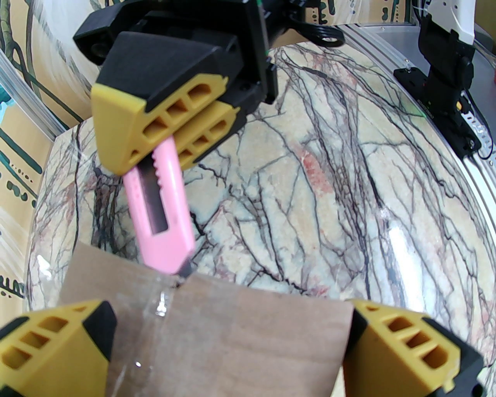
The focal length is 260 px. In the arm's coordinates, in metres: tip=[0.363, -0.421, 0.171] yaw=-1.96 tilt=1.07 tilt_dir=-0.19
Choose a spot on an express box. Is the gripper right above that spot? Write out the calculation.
Express box: at (252, 341)
Where the gripper would land: (211, 310)
Offset right in the picture ~ 0.016 m
Offset up in the picture ~ -0.013 m
Picture right, in the arm's axes = (cos(yaw), sin(yaw)) = (cos(-1.96), sin(-1.96)) = (-0.379, -0.925)
Picture up, in the arm's axes = (-sin(yaw), cos(yaw)) = (0.925, -0.379)
Move = offset right * picture right + offset up * picture up = 0.016 * (-0.379, -0.925) + (-0.013) * (0.925, -0.379) = (-0.018, -0.010) m
New position = tip + move = (0.363, -0.421) + (-0.018, -0.010) = (0.345, -0.431) m
Length of the move = sqrt((-0.018)**2 + (-0.010)**2) = 0.021 m
Lined up (within 0.02 m)? 0.021 >= 0.02, so no
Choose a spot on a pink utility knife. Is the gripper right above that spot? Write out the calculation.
Pink utility knife: at (178, 217)
Where the gripper would land: (211, 310)
Offset right in the picture ~ -0.009 m
Offset up in the picture ~ 0.036 m
Picture right, in the arm's axes = (cos(yaw), sin(yaw)) = (cos(-1.96), sin(-1.96)) = (-0.379, -0.925)
Picture up, in the arm's axes = (-sin(yaw), cos(yaw)) = (0.925, -0.379)
Move = offset right * picture right + offset up * picture up = -0.009 * (-0.379, -0.925) + 0.036 * (0.925, -0.379) = (0.037, -0.005) m
New position = tip + move = (0.363, -0.421) + (0.037, -0.005) = (0.400, -0.426) m
Length of the move = sqrt(0.037**2 + (-0.005)**2) = 0.037 m
Lined up (within 0.02 m)? 0.037 >= 0.02, so no
